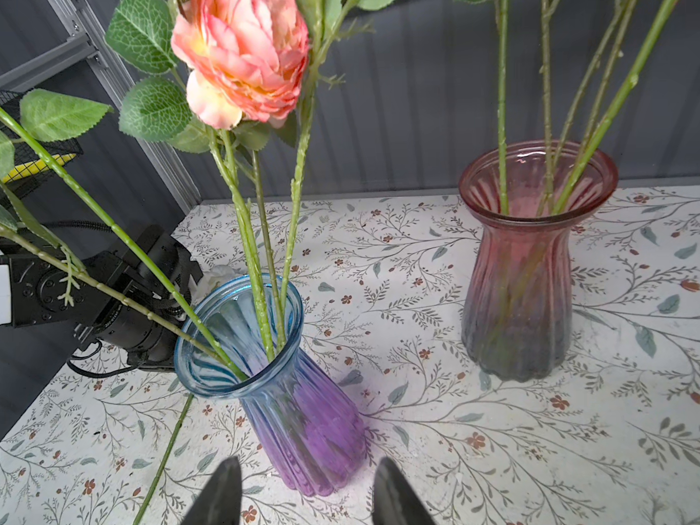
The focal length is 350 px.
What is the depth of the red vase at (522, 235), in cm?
32.4
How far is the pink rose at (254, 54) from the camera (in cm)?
16.3
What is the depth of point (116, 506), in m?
0.43
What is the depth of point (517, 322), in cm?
31.1
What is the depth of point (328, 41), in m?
0.17
